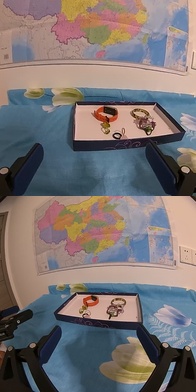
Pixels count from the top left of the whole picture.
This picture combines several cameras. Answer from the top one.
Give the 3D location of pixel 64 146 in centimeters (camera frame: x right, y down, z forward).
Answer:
(-7.5, 10.7, 26.2)

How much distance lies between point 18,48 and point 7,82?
15.8 centimetres

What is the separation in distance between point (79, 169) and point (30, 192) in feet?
0.336

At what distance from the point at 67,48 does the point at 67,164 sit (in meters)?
0.384

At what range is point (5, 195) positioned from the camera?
0.120ft

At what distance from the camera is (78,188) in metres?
0.171

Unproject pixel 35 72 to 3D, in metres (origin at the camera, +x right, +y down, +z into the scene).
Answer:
(-0.246, -0.104, 0.454)

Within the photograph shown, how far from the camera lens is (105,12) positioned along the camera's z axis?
39.0cm

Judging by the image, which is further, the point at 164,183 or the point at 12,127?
the point at 12,127

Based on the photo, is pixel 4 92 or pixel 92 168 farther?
pixel 4 92

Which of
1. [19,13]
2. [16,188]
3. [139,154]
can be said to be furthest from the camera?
[19,13]

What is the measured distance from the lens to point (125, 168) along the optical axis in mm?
218

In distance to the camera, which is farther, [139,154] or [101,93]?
[101,93]

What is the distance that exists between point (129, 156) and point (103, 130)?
104mm

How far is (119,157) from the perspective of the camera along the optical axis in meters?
0.245

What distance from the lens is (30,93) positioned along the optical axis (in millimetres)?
459

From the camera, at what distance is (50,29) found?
1.307ft

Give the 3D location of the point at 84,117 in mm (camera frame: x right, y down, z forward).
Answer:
(-42, 59, 376)

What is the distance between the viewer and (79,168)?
21.2 cm

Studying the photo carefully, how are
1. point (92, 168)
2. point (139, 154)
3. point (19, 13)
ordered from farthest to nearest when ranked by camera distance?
point (19, 13)
point (139, 154)
point (92, 168)

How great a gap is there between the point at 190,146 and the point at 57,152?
346 millimetres

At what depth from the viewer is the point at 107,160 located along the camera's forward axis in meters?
0.236

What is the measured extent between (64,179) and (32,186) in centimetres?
6.2
